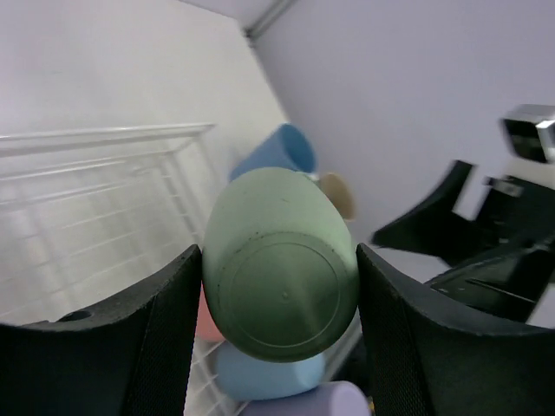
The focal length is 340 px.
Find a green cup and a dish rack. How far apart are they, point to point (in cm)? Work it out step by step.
Green cup: pixel (280, 272), depth ~ 11.1 cm
Dish rack: pixel (102, 205), depth ~ 38.8 cm
Difference in the image plane ~ 20.7 cm
Depth difference = 38.8 - 11.1 = 27.7 cm
Distance = sqrt(difference in the image plane**2 + depth difference**2) = sqrt(20.7**2 + 27.7**2) = 34.6 cm
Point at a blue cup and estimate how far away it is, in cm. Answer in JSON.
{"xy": [290, 142], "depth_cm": 54.4}
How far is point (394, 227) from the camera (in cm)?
33.0
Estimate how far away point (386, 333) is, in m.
0.097
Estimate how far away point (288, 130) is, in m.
0.528
